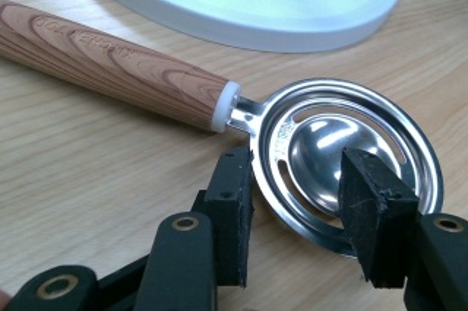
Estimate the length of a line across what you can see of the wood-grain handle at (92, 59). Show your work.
Real span ≈ 2.0 cm
Edges: (83, 85), (102, 32)
Span in the image = √((102 - 83)² + (85 - 32)²) = 56 px
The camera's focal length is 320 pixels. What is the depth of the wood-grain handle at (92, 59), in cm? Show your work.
Depth = focal length × real span / span in the image = 320 × 2.0 / 56 = 11.4 cm
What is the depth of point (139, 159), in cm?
10.9
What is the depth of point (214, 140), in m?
0.120
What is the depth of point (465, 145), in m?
0.153
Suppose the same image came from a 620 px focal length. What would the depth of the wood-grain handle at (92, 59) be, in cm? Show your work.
Depth = focal length × real span / span in the image = 620 × 2.0 / 56 = 22.1 cm
